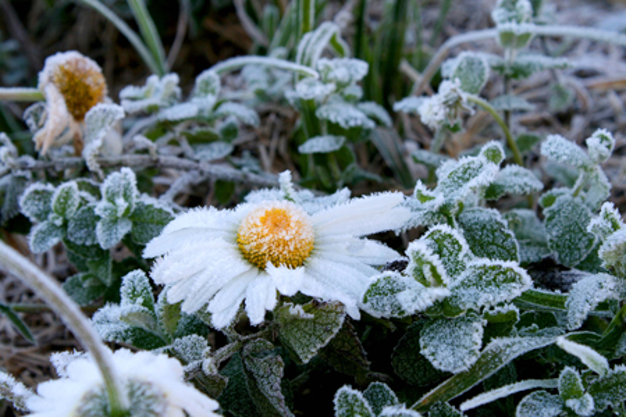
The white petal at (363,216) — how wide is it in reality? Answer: 0.7 cm
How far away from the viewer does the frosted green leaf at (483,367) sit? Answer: 15.3 cm
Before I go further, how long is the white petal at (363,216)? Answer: 1.8 cm
